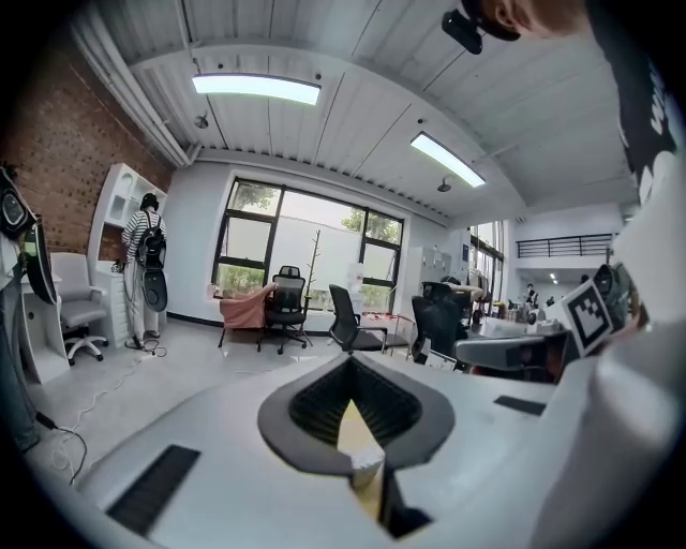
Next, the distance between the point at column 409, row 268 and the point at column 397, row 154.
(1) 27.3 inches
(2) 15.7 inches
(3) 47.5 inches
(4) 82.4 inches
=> 4
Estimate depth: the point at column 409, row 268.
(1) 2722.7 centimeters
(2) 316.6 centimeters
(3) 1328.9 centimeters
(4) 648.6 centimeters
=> 2
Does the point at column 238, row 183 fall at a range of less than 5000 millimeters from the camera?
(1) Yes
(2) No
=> 1
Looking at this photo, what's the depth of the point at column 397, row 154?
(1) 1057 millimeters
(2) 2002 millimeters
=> 2
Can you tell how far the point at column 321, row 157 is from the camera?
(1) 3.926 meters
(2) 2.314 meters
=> 2
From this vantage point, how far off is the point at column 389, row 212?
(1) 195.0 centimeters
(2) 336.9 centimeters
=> 2
